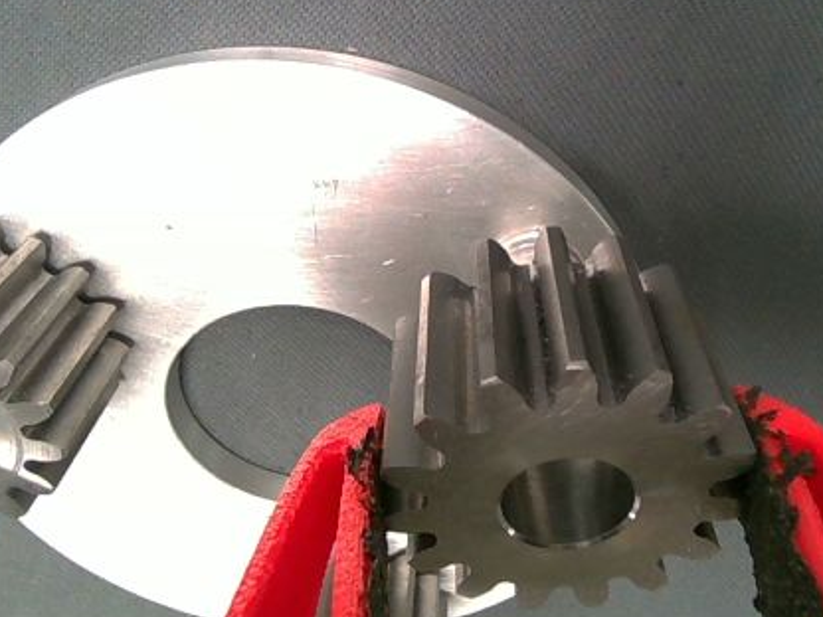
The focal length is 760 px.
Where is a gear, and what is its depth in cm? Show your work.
Pixel: (566, 440)
Endpoints: (389, 402), (748, 435)
Span in the image = sqrt((748 - 389)^2 + (435 - 402)^2) = 361 px
Physical span: about 3.9 cm
Distance = focal length * physical span / span in the image = 760 * 3.9 / 361 = 8.2 cm
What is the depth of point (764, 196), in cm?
13.3
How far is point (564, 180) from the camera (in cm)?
12.4
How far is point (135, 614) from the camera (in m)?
0.181
